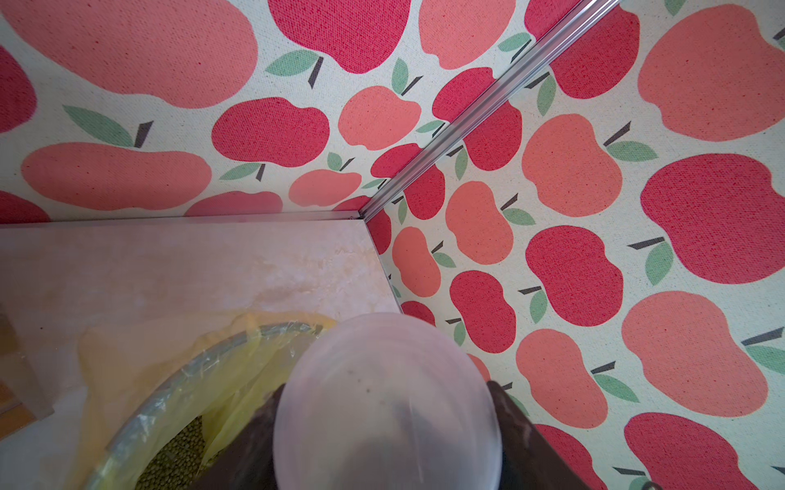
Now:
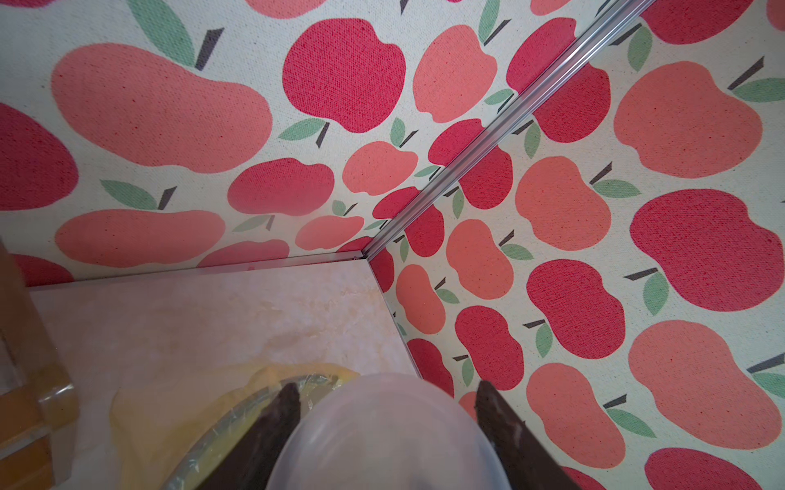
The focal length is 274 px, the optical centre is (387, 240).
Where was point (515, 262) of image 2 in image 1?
[516, 227]
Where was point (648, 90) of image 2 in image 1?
[682, 38]
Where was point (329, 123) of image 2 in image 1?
[323, 57]
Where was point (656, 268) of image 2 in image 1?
[663, 238]
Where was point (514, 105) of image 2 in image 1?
[530, 53]
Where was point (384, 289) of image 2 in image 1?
[380, 251]
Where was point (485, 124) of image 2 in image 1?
[496, 75]
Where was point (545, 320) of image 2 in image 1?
[541, 287]
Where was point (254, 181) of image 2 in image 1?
[241, 123]
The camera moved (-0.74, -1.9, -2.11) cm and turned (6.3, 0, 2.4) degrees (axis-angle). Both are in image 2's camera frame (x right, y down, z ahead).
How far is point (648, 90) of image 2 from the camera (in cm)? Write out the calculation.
In image 1: (682, 38)
Lens distortion: small, but non-square pixels can throw off triangulation
Depth ≈ 46.9 cm
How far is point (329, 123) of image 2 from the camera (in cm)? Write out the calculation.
In image 1: (323, 57)
Lens distortion: small, but non-square pixels can throw off triangulation
Depth ≈ 40.7 cm
